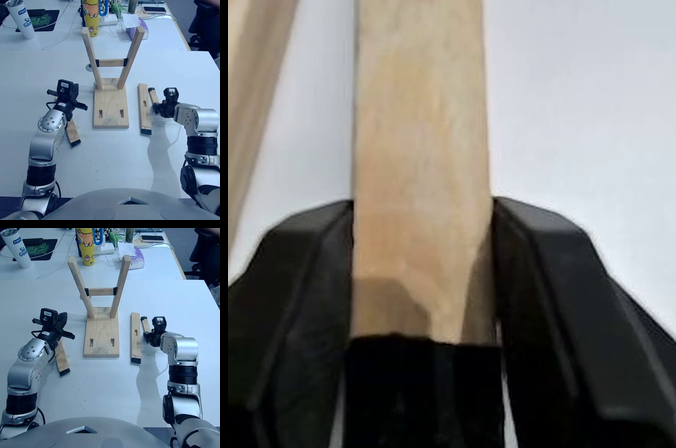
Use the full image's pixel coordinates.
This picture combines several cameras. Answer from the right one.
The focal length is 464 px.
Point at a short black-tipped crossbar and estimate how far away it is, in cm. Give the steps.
Location: (421, 97)
Edges: (353, 161), (488, 154)
Span in pixels = √((488 - 353)² + (161 - 154)²) = 135 px
True span ≈ 2.7 cm
Distance from the camera = focal length · true span / span in pixels = 464 · 2.7 / 135 = 9.3 cm
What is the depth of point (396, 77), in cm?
9.9
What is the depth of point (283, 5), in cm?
10.2
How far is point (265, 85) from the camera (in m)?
0.10
